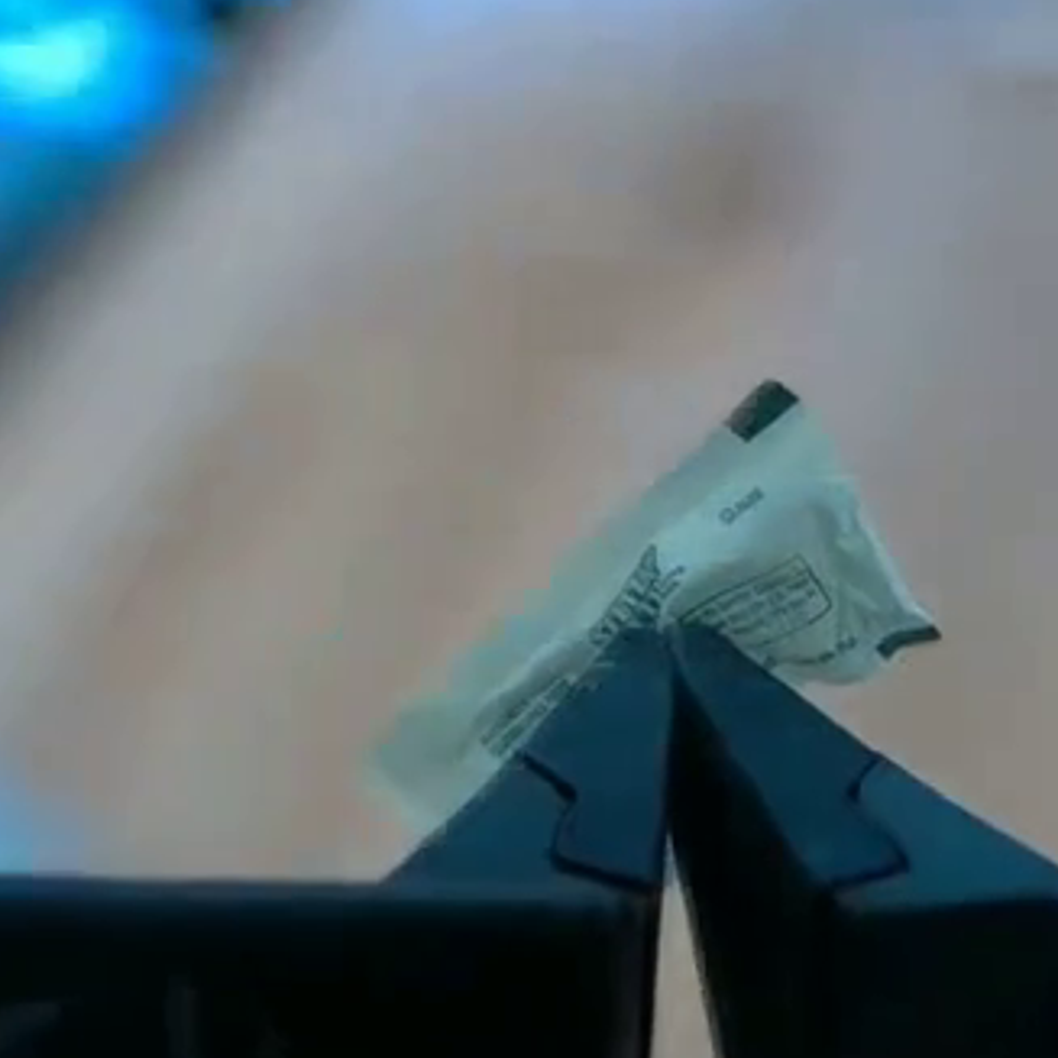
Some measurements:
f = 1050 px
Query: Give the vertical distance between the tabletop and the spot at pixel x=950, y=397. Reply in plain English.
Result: Its height is 0.0 cm.
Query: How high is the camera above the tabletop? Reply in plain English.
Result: The camera is at 25.2 cm.
